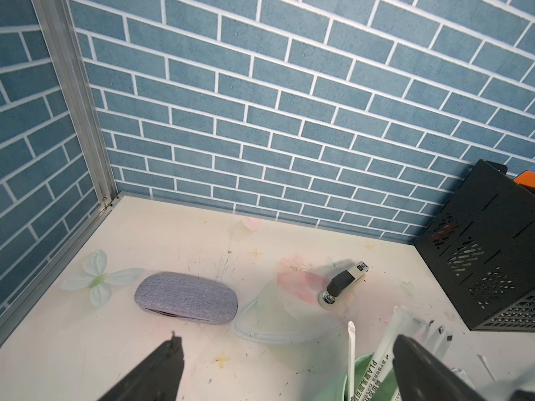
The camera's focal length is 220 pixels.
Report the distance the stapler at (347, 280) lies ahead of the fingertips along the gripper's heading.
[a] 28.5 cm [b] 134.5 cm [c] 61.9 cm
[a]
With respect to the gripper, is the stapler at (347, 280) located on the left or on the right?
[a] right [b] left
[a]
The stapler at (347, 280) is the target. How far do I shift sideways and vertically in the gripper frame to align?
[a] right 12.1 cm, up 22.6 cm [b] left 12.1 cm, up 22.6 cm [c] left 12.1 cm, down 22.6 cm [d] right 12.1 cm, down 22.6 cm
[d]
